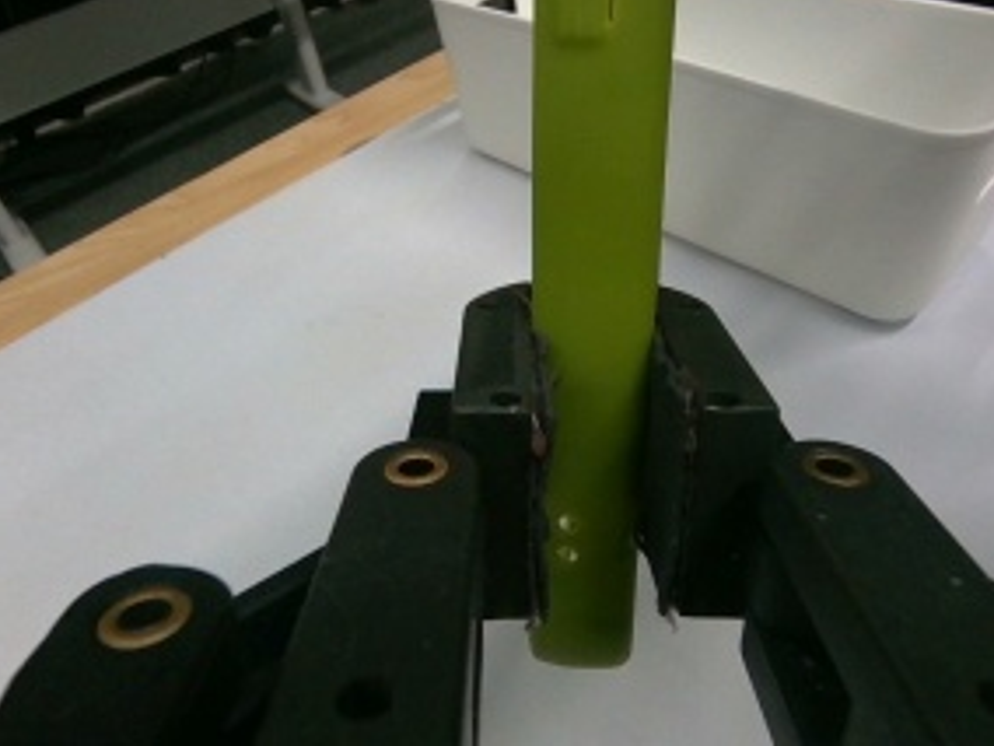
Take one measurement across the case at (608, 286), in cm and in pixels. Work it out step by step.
Actual span ≈ 1.4 cm
Edge pixels: (534, 283), (656, 288)
Apparent span = sqrt((656 - 534)^2 + (288 - 283)^2) = 122 px
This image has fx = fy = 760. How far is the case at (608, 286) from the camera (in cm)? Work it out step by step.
Depth = focal length * actual span / apparent span = 760 * 1.4 / 122 = 8.7 cm
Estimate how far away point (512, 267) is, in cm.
36.8
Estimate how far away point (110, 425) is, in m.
0.33
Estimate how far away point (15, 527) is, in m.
0.29
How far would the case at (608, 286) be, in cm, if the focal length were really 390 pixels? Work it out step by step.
Depth = focal length * actual span / apparent span = 390 * 1.4 / 122 = 4.5 cm
